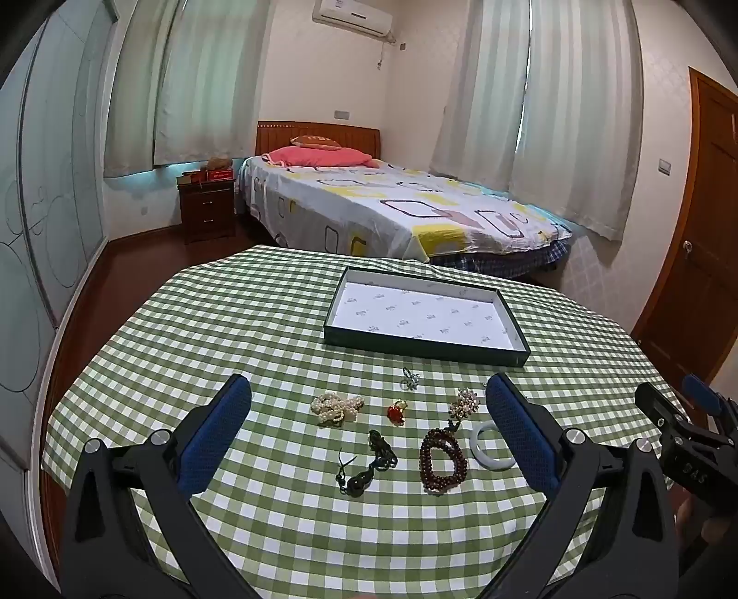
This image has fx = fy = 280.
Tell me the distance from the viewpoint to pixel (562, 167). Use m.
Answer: About 1.36 m
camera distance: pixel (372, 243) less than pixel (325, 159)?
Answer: Yes
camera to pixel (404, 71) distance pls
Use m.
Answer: About 2.25 m
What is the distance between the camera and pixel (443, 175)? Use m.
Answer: About 2.24 m
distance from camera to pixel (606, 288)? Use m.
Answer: About 1.38 m
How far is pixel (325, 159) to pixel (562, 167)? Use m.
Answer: About 1.75 m
